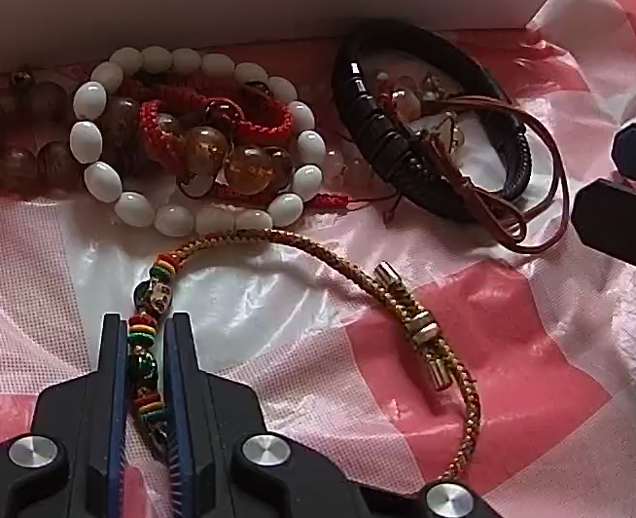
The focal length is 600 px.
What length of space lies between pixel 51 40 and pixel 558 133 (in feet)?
0.593

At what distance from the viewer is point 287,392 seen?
12.1cm

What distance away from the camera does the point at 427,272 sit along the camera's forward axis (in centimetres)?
15.4

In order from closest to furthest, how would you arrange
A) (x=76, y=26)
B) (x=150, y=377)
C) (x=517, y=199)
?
1. (x=150, y=377)
2. (x=76, y=26)
3. (x=517, y=199)

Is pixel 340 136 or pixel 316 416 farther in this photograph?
pixel 340 136

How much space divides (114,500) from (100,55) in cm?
12.4

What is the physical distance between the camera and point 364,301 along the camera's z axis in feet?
0.468

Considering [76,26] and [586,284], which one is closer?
[76,26]

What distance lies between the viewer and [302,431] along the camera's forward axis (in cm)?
11.6

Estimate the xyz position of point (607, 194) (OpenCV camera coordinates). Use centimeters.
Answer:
(8.1, -1.4, 15.1)

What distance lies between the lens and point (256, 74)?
164 millimetres

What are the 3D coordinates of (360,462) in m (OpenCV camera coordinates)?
(0.010, 0.040, 0.115)

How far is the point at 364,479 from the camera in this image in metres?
0.113

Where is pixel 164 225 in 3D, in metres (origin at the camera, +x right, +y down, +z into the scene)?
(-0.036, -0.008, 0.138)

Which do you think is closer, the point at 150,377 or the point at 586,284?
the point at 150,377

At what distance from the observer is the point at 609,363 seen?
156 mm

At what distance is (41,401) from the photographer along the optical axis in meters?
0.089

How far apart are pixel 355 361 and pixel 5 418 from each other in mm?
74

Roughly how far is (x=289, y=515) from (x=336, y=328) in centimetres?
6.5

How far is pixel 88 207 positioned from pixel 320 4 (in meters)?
0.098

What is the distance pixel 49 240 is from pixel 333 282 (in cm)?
6.7

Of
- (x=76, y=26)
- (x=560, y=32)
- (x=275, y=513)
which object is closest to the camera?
(x=275, y=513)

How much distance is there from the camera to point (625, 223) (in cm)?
14.8
